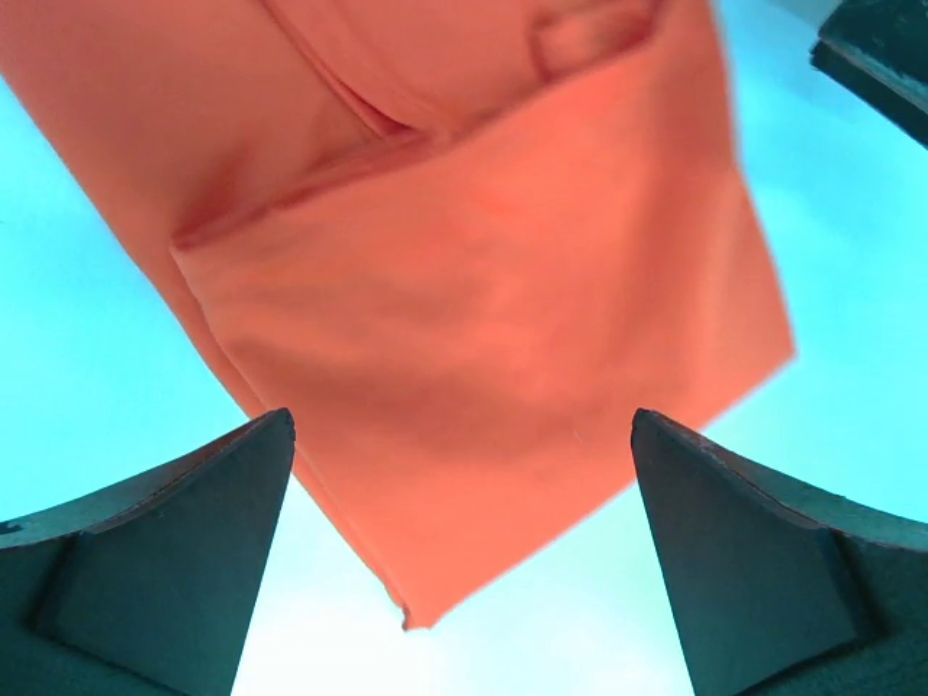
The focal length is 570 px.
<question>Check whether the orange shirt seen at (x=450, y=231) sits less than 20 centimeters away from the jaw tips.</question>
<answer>yep</answer>
